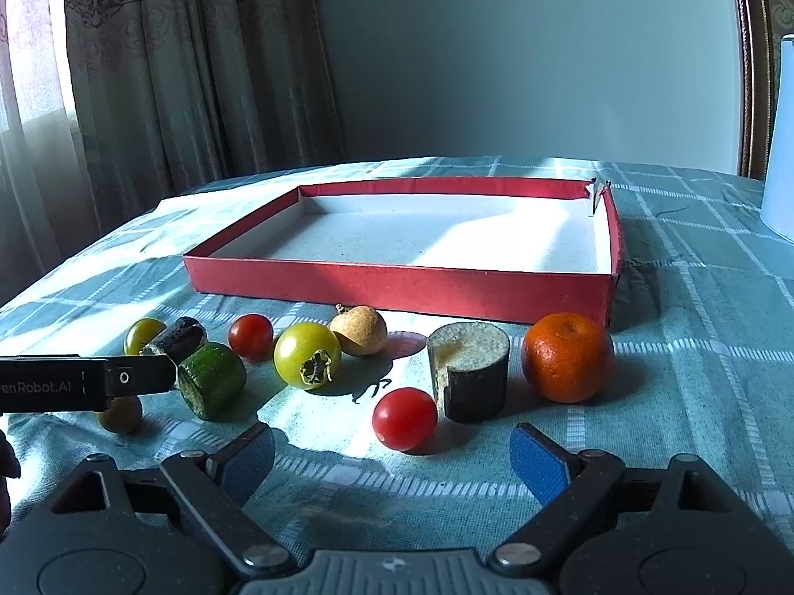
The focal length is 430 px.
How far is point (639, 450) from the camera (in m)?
0.148
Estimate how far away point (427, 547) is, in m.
0.129
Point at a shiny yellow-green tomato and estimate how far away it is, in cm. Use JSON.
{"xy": [307, 355], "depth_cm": 20.2}
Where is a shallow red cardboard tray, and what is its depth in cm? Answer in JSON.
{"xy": [398, 289], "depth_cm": 25.4}
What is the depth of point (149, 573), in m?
0.047
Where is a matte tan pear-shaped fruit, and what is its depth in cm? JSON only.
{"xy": [359, 330], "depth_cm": 21.9}
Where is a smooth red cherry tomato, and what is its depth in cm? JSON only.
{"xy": [250, 335], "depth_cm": 24.0}
